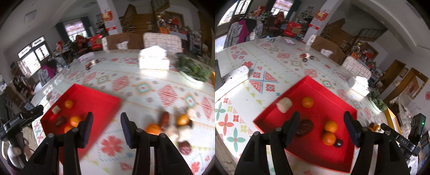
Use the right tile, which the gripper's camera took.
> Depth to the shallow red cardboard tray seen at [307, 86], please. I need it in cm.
30.0 cm
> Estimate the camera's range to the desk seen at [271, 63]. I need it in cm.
28.7 cm
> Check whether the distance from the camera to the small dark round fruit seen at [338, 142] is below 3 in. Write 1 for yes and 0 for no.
0
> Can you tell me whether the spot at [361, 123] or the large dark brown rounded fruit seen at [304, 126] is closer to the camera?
the large dark brown rounded fruit seen at [304, 126]
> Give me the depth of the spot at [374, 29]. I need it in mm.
2926 mm
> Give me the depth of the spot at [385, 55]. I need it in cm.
334.7 cm
